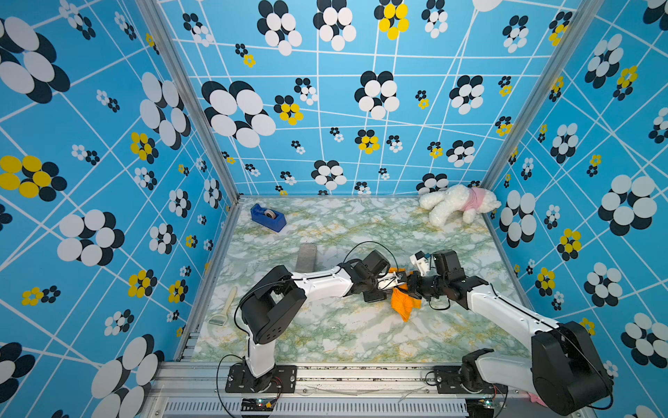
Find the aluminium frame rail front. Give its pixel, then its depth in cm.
(323, 390), 73.7 cm
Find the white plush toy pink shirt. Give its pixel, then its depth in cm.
(469, 201), 108.1 cm
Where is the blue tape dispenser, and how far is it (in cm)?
(275, 221), 105.6 cm
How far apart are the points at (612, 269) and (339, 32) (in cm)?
99.1
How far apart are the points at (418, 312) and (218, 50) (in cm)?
106.7
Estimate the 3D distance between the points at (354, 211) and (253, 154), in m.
0.501
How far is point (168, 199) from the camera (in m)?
0.814
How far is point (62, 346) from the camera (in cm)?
51.4
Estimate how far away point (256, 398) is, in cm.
73.5
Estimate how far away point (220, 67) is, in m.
0.832
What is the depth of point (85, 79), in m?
0.540
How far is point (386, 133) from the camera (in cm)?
102.4
